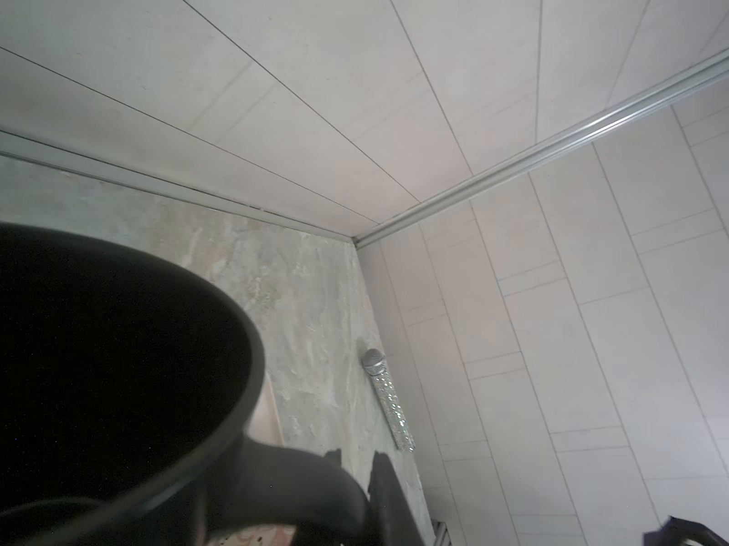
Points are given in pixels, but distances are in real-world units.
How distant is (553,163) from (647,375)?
43.4 cm

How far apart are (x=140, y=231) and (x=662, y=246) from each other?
0.855 meters

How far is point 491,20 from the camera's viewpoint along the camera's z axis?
35.1cm

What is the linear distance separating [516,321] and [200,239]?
2.147 feet

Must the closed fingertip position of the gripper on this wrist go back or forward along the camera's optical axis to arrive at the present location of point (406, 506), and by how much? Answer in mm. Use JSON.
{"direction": "back", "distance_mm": 25}

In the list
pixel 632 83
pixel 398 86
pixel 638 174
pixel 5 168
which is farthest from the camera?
pixel 638 174

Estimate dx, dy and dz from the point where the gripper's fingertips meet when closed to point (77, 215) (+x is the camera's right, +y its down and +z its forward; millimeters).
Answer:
(-280, -108, 200)

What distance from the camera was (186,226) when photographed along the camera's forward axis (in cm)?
39.5

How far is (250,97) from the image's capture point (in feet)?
1.148

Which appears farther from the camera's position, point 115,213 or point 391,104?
point 391,104

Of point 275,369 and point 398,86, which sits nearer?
point 398,86

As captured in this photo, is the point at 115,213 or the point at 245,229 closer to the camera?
the point at 115,213

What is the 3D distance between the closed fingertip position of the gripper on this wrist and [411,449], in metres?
0.671

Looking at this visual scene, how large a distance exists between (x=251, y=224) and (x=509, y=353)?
60.9 centimetres

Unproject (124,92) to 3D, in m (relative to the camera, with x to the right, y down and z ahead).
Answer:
(-0.234, -0.164, 0.294)

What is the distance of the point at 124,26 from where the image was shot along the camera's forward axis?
24.8 centimetres

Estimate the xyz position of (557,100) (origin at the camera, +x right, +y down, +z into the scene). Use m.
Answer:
(0.318, -0.267, 0.534)

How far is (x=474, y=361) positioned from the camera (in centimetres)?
73.7

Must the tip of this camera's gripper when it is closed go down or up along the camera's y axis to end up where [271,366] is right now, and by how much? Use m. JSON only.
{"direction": "down", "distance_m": 0.076}

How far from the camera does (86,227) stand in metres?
0.295

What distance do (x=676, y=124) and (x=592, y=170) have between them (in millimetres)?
135

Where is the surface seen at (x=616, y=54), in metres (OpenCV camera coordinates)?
(0.360, -0.293, 0.469)

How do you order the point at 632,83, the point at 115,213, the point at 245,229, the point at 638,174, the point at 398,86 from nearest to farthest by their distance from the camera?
the point at 115,213, the point at 398,86, the point at 245,229, the point at 632,83, the point at 638,174

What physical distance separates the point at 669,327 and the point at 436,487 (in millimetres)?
593

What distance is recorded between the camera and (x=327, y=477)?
0.227 ft

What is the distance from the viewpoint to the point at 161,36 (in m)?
0.265

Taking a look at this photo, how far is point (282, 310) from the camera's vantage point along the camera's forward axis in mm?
500
